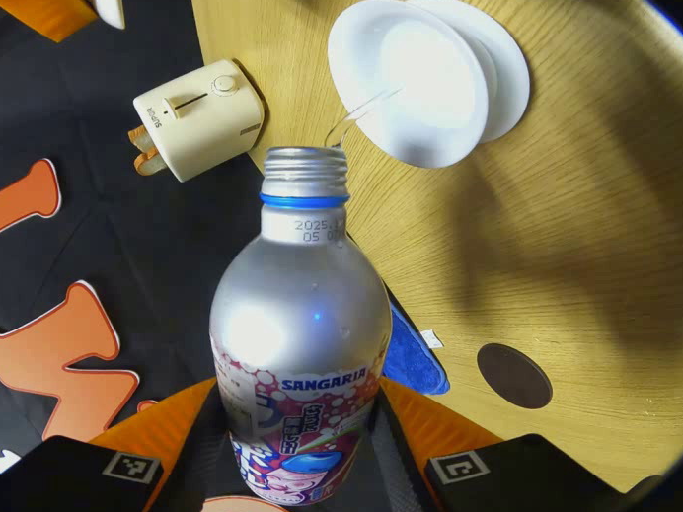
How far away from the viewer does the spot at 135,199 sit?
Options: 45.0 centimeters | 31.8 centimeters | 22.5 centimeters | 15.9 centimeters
45.0 centimeters
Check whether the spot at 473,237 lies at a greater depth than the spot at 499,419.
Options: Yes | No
No
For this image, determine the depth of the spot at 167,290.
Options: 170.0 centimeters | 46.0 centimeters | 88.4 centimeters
46.0 centimeters
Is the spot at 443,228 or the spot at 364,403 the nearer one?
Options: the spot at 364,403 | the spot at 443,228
the spot at 364,403
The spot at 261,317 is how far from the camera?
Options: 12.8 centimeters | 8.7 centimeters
8.7 centimeters
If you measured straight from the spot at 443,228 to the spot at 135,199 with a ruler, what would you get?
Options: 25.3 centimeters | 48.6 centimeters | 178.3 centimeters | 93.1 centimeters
48.6 centimeters
